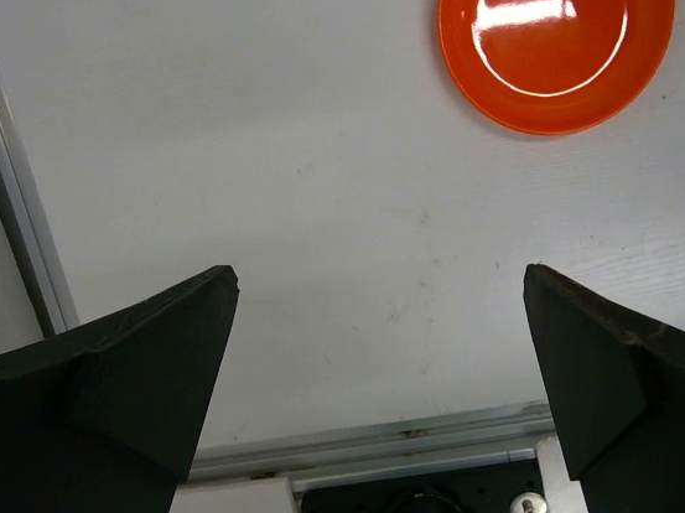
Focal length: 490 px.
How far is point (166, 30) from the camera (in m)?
0.33
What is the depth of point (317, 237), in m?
0.36
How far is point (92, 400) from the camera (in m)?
0.08
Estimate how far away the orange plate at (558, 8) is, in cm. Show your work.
Real span ≈ 15.0 cm
Edge pixels: (439, 26), (671, 26)
Span in pixels = 671 − 439 = 232 px
Depth = focal length × real span / span in pixels = 490 × 15.0 / 232 = 31.7 cm
